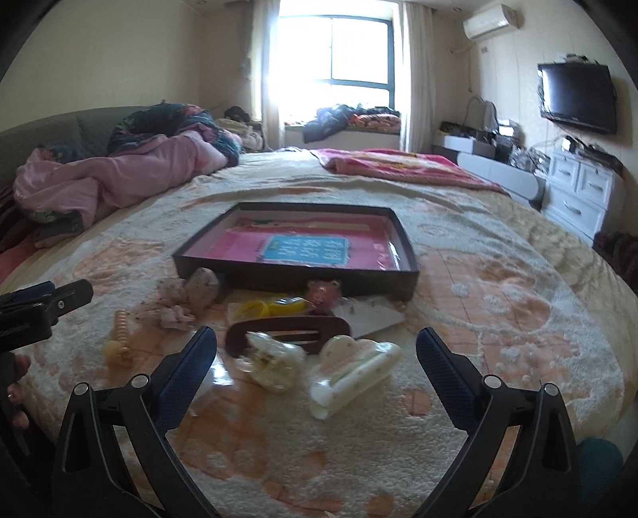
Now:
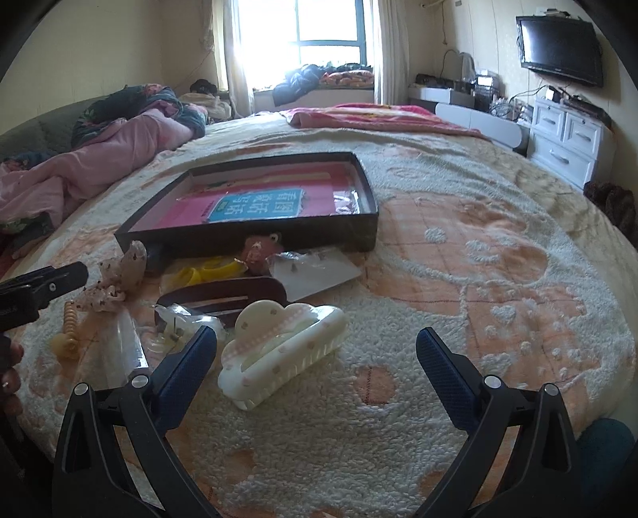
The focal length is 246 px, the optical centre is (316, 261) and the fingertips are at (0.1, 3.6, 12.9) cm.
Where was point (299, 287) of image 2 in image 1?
[358, 327]
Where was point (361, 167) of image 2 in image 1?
[400, 226]
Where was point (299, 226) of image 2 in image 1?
[356, 277]
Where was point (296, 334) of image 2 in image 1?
[367, 361]
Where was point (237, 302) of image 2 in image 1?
[309, 335]
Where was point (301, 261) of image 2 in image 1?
[357, 305]
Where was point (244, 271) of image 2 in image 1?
[311, 309]
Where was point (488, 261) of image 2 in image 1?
[500, 313]
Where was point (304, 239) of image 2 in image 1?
[359, 288]
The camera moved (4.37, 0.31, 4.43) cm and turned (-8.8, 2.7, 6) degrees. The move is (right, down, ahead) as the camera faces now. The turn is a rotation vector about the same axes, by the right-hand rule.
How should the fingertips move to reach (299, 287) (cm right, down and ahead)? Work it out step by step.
In image 1: (358, 327)
Lens distortion: small
Without the rotation = (358, 327) rotated by (8.8, -2.7, -6) degrees = (350, 284)
Shift in x = 350 - 299 = 51 px
Pixels from centre = 350 - 316 = 34 px
Depth = (focal length * move right - pixels from centre * move ahead) / shift = (246 * 4.37 - 34 * 4.43) / 51 = (1075.02 - 150.62) / 51 = 924.4 / 51 = 18.1 cm
Right of the camera = (x - centre x) * depth / focal length = (299 - 316) * 18.1 / 246 = -1.3 cm
Down from the camera = (y - centre y) * depth / focal length = (287 - 261) * 18.1 / 246 = 1.9 cm
Offset = (right, down, depth) - fingertips = (-1.3, 1.9, 18.1) - (0.1, 3.6, 12.9) = (-1.4, -1.7, 5.2) cm
Between the fingers? no
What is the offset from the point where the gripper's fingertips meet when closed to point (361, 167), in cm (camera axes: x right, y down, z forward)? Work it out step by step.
In image 1: (400, 226)
Lens distortion: too large to triangulate
Depth: about 31.5 cm
Right of the camera: about 6.1 cm
Down from the camera: about -12.9 cm
Offset = (right, down, depth) - fingertips = (6.1, -12.9, 31.5) - (0.1, 3.6, 12.9) = (6.0, -16.5, 18.6) cm
Between the fingers? no
